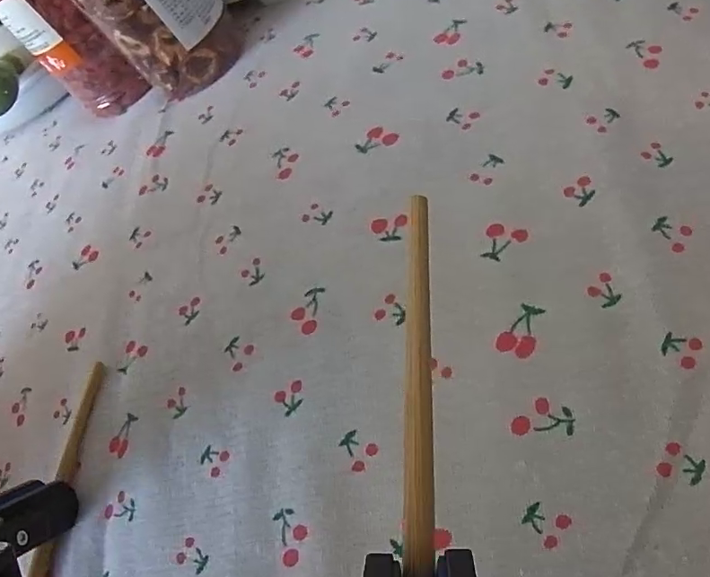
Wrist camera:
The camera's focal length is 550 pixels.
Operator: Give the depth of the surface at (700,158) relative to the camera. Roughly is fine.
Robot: I'd estimate 20 cm.
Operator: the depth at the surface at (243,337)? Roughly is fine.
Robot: 24 cm.
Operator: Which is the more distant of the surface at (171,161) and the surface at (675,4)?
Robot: The surface at (171,161) sits farther back.
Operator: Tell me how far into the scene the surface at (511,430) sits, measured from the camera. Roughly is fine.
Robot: It's about 18 cm away.
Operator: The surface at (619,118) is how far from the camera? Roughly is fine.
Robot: It's roughly 22 cm from the lens.
